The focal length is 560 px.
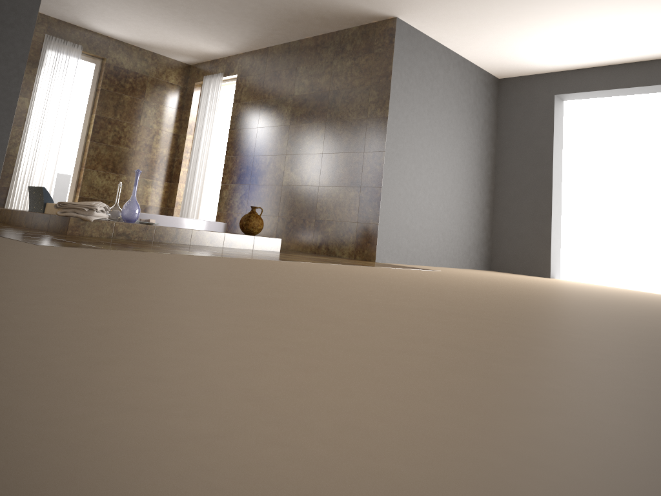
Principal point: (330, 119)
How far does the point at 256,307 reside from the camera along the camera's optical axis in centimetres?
123

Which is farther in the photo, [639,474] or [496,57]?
[496,57]

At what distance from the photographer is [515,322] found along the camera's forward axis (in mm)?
1482

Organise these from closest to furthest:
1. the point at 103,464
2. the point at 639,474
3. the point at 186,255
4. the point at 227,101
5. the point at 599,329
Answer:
the point at 103,464
the point at 639,474
the point at 599,329
the point at 186,255
the point at 227,101

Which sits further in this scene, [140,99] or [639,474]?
[140,99]

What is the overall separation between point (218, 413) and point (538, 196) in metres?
6.82

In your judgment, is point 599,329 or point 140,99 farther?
point 140,99

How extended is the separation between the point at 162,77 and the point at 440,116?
4.10m

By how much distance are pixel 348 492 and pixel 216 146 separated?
8008 millimetres

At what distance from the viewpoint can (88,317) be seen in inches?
35.0

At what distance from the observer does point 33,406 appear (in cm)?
46

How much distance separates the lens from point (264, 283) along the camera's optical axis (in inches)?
71.3

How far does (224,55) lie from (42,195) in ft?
12.0

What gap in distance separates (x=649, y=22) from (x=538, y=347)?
16.9 ft

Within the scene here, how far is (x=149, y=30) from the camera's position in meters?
7.09

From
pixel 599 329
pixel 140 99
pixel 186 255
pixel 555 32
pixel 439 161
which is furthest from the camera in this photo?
pixel 140 99

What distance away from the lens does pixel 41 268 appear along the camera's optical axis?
1540 millimetres

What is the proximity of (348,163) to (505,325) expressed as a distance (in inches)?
174

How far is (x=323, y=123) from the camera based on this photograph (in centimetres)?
621

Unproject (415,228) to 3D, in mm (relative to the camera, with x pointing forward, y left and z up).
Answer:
(5824, -886, -1141)

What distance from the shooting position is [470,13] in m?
5.56

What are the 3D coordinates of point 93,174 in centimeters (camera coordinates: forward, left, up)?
(723, 307, -71)

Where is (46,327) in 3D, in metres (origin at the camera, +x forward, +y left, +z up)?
(0.78, 0.40, -0.29)
